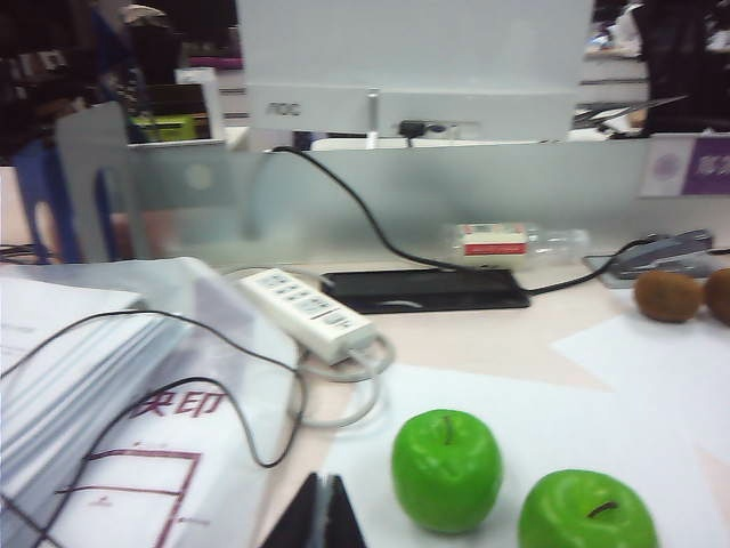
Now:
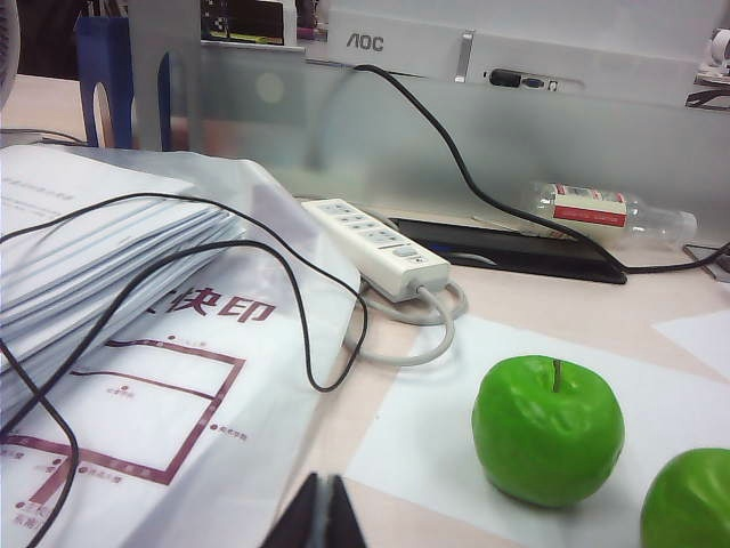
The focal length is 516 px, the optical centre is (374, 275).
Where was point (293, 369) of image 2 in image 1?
[244, 452]
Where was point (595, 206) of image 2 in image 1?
[499, 239]
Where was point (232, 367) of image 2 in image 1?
[190, 462]
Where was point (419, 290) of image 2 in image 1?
[348, 353]
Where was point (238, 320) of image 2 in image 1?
[193, 415]
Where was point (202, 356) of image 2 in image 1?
[164, 457]
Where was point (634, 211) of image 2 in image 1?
[534, 237]
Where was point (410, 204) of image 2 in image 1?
[342, 256]
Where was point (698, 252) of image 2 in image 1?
[595, 262]
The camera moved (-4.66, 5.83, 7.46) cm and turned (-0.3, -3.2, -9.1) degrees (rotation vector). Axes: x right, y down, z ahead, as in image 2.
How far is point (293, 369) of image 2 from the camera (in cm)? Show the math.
Same point in image 1: (244, 452)
Lens distortion: small
With the camera's turn undone = (244, 452) rotated by (0.3, 3.2, 9.1) degrees = (249, 426)
Shift in y = 426 - 369 = 57 px
Pixels from centre = 426 - 275 = 151 px
Depth = (focal length * move down - pixels from centre * move ahead) / shift = (516 * 5.83 - 151 * 7.46) / 57 = (3008.28 - 1126.46) / 57 = 1881.82 / 57 = 33.0 cm
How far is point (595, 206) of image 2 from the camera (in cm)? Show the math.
Same point in image 1: (499, 239)
Lens distortion: small
With the camera's turn undone = (499, 239) rotated by (0.3, 3.2, 9.1) degrees = (534, 259)
Shift in x = 534 - 595 = -61 px
Pixels from centre = 534 - 374 = 160 px
Depth = (focal length * move right - pixels from centre * move ahead) / shift = (516 * (-4.66) - 160 * 7.46) / (-61) = (-2404.56 - 1193.6) / (-61) = -3598.16 / (-61) = 59.0 cm
